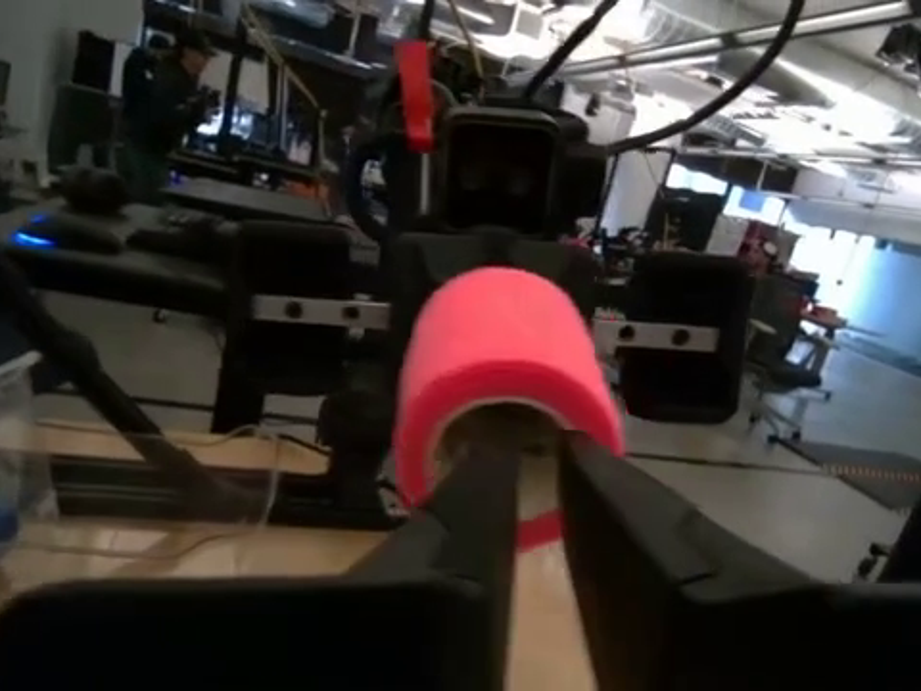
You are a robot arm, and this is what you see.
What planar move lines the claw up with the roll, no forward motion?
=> left 0.6 centimetres, up 1.5 centimetres
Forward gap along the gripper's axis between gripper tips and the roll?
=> 1.5 centimetres
